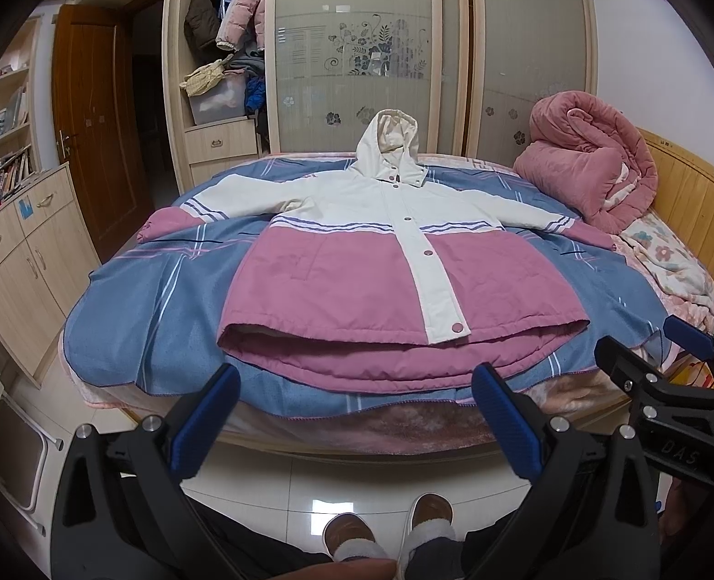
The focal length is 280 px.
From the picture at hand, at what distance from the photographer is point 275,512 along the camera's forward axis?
537mm

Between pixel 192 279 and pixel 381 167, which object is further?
pixel 381 167

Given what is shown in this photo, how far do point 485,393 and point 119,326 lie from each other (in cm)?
50.1

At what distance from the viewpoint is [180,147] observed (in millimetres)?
1186

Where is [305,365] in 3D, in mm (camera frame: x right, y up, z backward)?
(-64, -93, -336)

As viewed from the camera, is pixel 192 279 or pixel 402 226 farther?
pixel 402 226

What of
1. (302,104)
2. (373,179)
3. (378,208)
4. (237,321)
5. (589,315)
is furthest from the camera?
(302,104)

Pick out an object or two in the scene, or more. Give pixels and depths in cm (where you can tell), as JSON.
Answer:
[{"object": "wardrobe", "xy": [354, 72], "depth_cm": 101.5}, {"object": "wooden headboard", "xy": [688, 186]}, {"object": "rolled pink quilt", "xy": [592, 154]}, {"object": "blue striped sheet", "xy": [140, 314], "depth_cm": 35.2}]

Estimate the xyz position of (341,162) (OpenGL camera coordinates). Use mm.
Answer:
(-58, 471, -965)

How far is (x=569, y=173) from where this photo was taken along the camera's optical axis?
2.452ft

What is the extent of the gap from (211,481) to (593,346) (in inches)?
37.42

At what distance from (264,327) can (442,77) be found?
138.9 cm

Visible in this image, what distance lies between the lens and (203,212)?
600 mm

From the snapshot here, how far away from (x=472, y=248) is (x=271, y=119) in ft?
3.84

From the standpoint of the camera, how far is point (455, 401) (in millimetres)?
329

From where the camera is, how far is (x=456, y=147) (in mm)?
1269

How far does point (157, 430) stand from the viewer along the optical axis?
0.06m

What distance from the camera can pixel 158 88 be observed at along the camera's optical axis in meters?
1.51
